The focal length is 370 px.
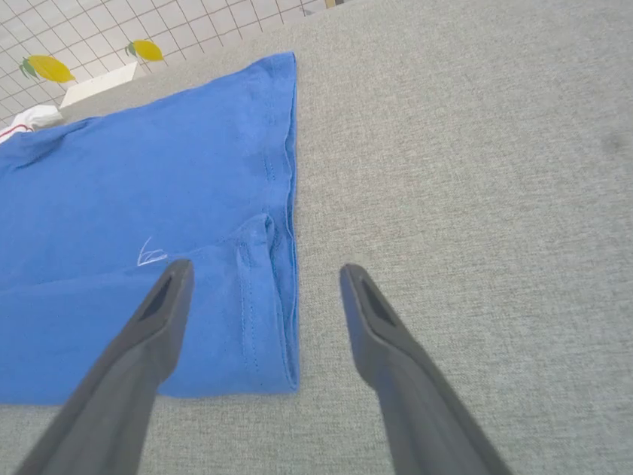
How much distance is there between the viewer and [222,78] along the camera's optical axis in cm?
31.3

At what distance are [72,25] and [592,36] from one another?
0.94 meters

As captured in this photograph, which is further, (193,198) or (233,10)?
(233,10)

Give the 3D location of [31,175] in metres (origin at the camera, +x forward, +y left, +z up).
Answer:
(0.315, 0.270, 0.060)

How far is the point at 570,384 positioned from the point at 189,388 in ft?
0.54

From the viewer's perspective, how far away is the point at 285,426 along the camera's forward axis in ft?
0.57

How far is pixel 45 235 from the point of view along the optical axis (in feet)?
0.87

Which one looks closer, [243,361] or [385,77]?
[243,361]

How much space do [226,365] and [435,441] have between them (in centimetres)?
12.8

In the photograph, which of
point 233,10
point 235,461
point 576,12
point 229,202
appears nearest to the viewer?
point 235,461

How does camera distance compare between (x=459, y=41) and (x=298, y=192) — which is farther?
(x=459, y=41)

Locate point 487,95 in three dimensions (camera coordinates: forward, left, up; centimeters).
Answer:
(23.9, -10.0, 8.5)

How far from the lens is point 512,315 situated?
177mm

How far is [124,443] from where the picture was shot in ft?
0.20

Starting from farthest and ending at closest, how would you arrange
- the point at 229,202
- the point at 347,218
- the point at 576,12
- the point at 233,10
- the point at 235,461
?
the point at 233,10 → the point at 576,12 → the point at 229,202 → the point at 347,218 → the point at 235,461

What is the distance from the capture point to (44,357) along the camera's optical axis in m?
0.21

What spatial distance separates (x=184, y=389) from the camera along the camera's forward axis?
0.18 metres

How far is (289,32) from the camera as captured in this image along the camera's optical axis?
347 millimetres

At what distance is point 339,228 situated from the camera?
212 mm

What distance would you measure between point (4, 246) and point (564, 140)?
397 mm

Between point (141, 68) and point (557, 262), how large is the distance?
0.95 m

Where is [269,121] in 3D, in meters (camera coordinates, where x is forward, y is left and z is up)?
(0.269, 0.033, 0.084)

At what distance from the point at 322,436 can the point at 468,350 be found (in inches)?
2.92
